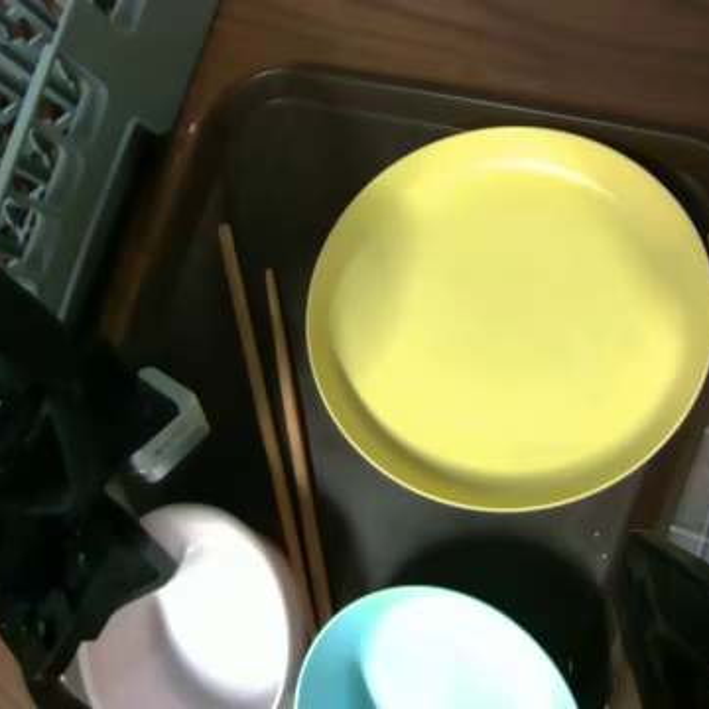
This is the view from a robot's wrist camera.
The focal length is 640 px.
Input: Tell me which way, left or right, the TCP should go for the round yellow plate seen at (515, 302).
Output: Right!
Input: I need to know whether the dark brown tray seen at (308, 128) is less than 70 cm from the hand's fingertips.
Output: Yes.
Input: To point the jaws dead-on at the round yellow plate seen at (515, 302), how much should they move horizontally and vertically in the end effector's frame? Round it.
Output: The gripper should go 11 cm right and 4 cm down.
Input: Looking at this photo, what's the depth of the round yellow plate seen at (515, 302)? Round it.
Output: Close to 32 cm.
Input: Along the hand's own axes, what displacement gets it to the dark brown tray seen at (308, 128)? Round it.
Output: Using the gripper's own axes, the move from the fingertips to the dark brown tray seen at (308, 128) is 1 cm right, 3 cm up and 33 cm forward.
